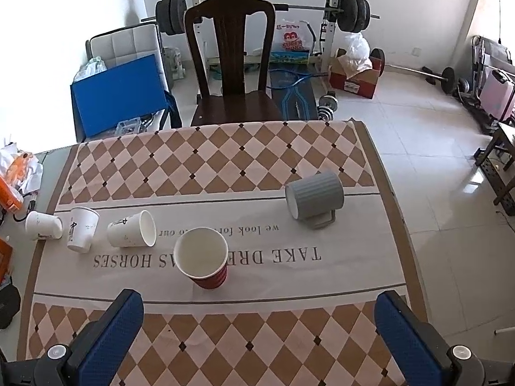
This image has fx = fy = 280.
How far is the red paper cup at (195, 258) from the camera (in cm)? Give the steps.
True size ~ 8.7 cm
Edges: (174, 258), (227, 258)
Size in pixels = 227 - 174 = 53 px
Depth = focal length * true size / size in pixels = 280 * 8.7 / 53 = 46.0 cm
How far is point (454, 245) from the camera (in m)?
1.320
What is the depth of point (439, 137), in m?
1.821
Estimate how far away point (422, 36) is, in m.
1.969
